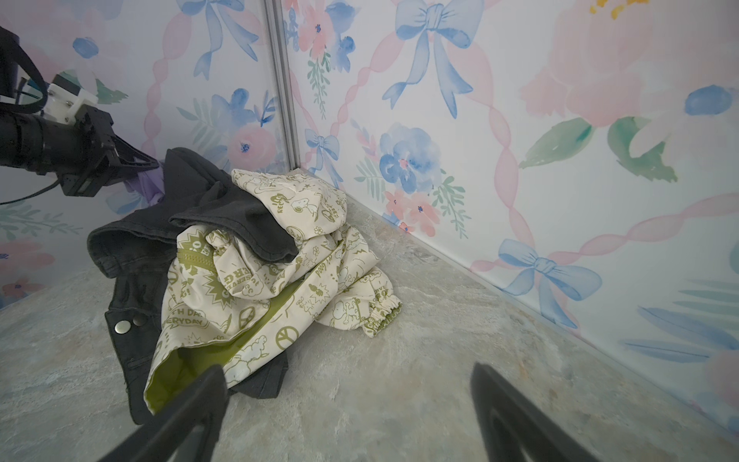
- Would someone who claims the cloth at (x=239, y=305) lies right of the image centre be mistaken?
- yes
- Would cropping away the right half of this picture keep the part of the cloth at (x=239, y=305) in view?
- yes
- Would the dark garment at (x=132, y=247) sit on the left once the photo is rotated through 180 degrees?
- no
